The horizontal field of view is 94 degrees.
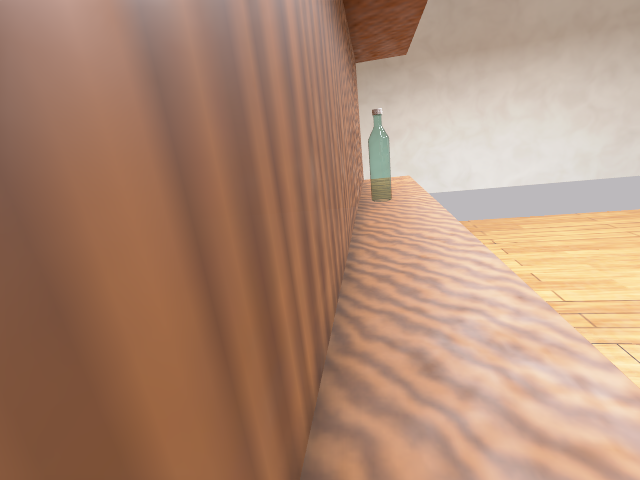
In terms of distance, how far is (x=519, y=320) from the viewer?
0.326 meters

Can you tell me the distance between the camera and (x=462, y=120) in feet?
16.230

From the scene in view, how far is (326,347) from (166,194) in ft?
0.858

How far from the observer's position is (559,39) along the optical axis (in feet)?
14.498

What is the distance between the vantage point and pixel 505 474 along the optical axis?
7.24 inches

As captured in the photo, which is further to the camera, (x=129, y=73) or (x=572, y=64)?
(x=572, y=64)

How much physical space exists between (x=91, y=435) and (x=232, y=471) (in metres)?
0.072

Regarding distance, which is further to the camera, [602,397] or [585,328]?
[585,328]

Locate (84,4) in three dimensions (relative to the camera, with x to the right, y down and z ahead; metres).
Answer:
(-0.050, -0.050, 0.064)

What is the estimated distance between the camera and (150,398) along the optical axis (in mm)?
76

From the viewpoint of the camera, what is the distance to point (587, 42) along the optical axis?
14.361ft

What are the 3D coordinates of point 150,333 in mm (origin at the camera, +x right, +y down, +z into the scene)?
(-43, 24, 77)

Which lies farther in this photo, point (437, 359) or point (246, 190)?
point (437, 359)

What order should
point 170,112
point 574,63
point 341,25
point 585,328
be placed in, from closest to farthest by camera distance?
point 170,112, point 341,25, point 585,328, point 574,63

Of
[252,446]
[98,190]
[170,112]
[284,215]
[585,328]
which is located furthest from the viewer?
[585,328]

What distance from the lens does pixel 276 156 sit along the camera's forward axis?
18.6 centimetres

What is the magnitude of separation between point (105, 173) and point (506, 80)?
6.010 metres

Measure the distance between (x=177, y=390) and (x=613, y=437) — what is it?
0.897 ft

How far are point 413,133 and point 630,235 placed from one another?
330.6cm

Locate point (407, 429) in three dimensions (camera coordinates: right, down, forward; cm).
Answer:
(6.4, 13.9, 21.9)

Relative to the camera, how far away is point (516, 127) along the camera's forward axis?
15.921 feet

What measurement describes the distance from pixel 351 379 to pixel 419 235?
1.428 feet

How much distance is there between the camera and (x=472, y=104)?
15.924 ft
